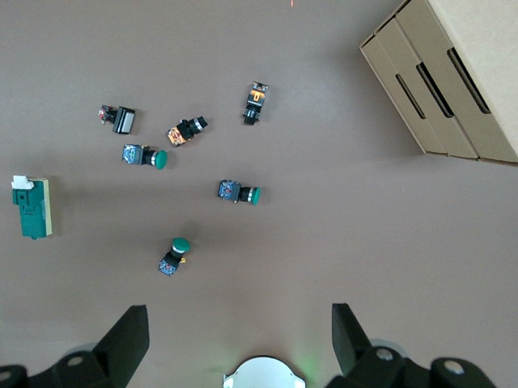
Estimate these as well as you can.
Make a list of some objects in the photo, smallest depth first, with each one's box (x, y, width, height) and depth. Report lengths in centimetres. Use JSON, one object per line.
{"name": "beige drawer cabinet", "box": [361, 0, 157, 166], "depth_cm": 37.9}
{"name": "small toy robot", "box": [243, 81, 26, 44], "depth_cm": 56.9}
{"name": "small toy robot", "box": [99, 105, 36, 29], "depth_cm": 59.1}
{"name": "small toy robot", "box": [166, 116, 41, 31], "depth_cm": 59.6}
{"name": "small toy robot", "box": [122, 144, 46, 26], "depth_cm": 60.4}
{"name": "small toy robot", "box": [218, 180, 43, 25], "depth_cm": 61.3}
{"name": "small toy robot", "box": [11, 175, 42, 65], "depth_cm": 61.8}
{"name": "small toy robot", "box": [158, 238, 33, 38], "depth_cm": 64.8}

